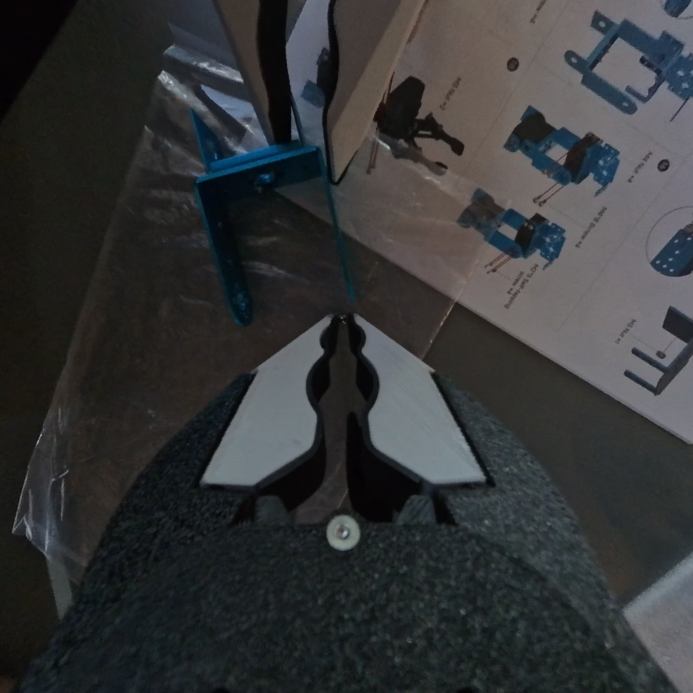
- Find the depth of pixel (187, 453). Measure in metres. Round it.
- Around 0.07m.
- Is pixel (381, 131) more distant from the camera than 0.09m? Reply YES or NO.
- YES.
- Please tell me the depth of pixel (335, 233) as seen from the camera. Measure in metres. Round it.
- Around 0.14m.
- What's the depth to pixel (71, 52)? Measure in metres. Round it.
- Around 0.14m.
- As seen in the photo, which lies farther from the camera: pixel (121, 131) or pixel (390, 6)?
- Pixel (121, 131).
